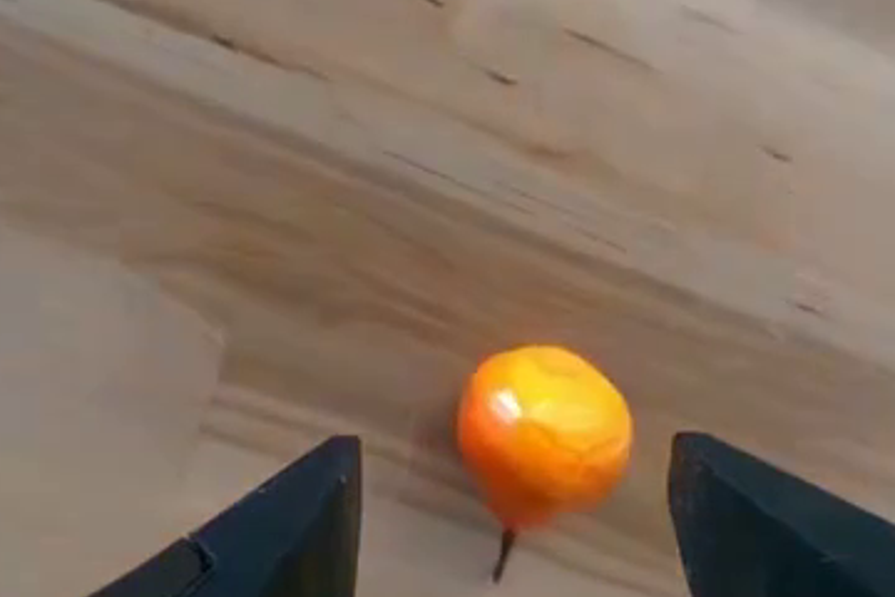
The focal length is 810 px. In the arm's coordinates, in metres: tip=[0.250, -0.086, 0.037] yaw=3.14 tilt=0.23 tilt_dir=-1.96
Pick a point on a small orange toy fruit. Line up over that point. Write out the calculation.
Small orange toy fruit: pixel (545, 414)
Spot straight below the gripper: (493, 396)
Gap right in the image ≈ 0.009 m
Gap up in the image ≈ -0.003 m
Image right, in the arm's axes = (cos(yaw), sin(yaw)) = (cos(3.14), sin(3.14)) = (-1.000, 0.002)
Image up, in the arm's axes = (-sin(yaw), cos(yaw)) = (-0.002, -1.000)
Move = gap right · image right + gap up · image up = 0.009 · (-1.000, 0.002) + (-0.003) · (-0.002, -1.000) = (-0.009, 0.003) m
New position = tip + move = (0.250, -0.086) + (-0.009, 0.003) = (0.241, -0.083) m
Distance to move = √((-0.009)² + 0.003²) = 0.009 m
Lined up to begin with (within 0.02 m)? 0.009 < 0.02, so yes
